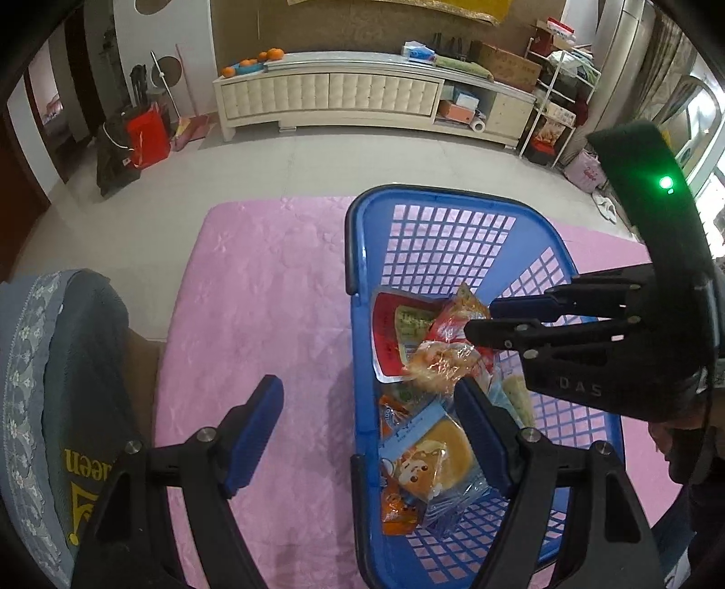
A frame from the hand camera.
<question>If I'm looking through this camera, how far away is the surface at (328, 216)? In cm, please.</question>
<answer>33.9 centimeters</answer>
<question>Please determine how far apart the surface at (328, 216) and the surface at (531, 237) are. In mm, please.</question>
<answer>239 millimeters</answer>
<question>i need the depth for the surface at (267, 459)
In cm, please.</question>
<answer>20.1 centimeters</answer>
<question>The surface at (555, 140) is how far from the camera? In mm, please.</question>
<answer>1193 millimeters</answer>
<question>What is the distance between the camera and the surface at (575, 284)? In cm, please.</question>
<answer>14.3 centimeters</answer>
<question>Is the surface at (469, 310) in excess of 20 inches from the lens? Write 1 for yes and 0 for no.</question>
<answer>0</answer>
